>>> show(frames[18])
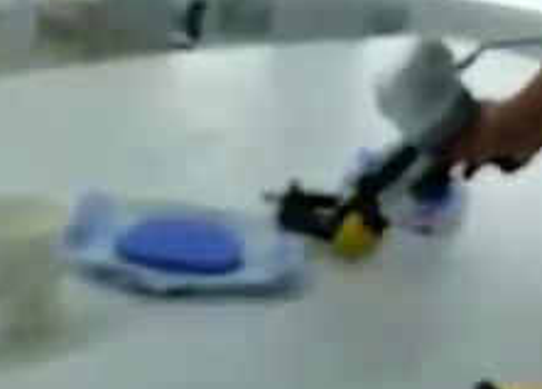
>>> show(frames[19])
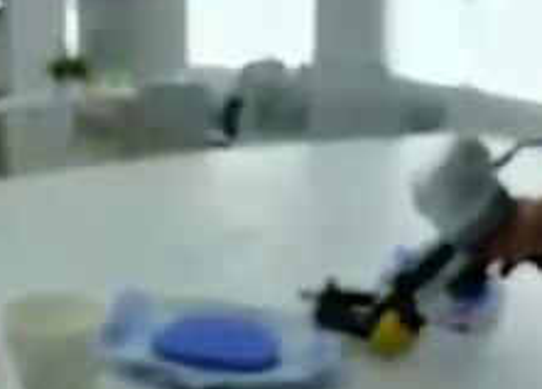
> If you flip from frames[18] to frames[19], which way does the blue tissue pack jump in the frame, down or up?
down
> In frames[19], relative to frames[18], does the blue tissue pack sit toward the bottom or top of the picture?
bottom
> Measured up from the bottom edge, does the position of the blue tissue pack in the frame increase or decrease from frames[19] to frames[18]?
increase
